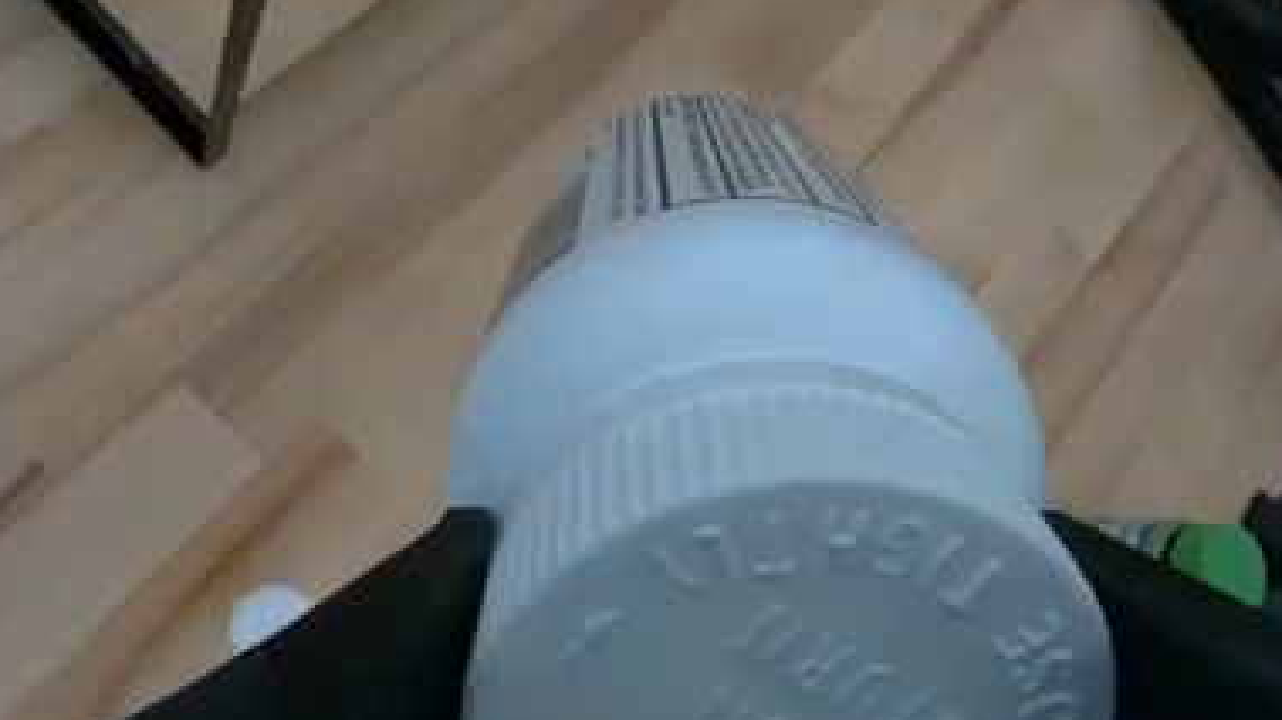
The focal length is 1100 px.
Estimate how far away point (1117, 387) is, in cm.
60.3
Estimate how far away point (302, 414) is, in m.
0.410
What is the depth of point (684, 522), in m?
0.075
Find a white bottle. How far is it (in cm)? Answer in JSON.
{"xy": [789, 694], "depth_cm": 8.0}
